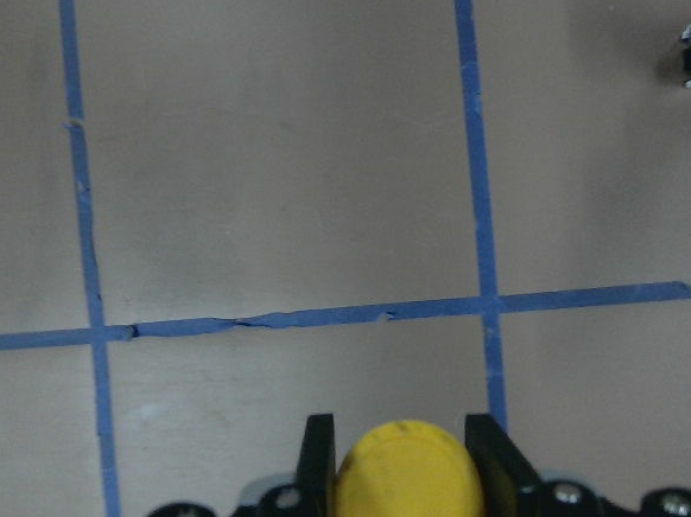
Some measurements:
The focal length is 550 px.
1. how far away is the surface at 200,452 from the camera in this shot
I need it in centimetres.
The depth is 34.3 cm.
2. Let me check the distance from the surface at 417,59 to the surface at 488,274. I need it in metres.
Just about 0.129 m.
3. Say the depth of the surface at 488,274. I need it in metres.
It's roughly 0.313 m from the lens.
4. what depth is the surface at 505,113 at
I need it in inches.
Depth: 12.1 in.
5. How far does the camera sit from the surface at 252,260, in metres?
Roughly 0.332 m.
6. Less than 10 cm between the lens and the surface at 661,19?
no
